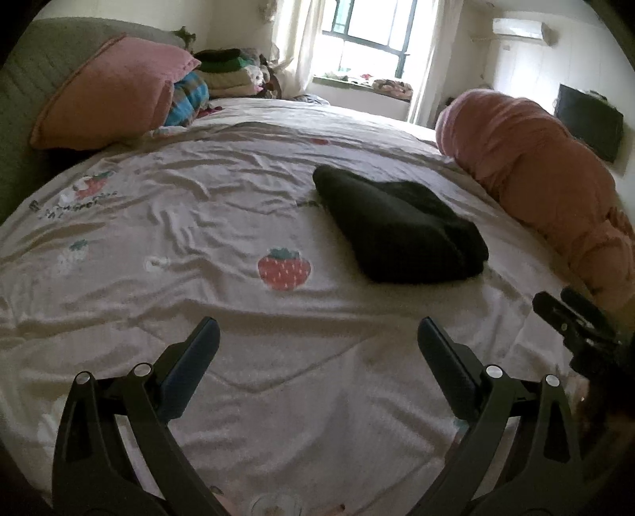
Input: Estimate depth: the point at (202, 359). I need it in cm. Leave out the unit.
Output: 8.8
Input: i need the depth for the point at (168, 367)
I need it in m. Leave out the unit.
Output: 0.067
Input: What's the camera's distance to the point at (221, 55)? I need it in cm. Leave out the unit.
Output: 121.1
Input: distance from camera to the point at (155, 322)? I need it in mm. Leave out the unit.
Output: 172
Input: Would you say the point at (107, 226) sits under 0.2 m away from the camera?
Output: Nope.
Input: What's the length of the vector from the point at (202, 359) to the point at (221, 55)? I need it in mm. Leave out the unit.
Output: 1931
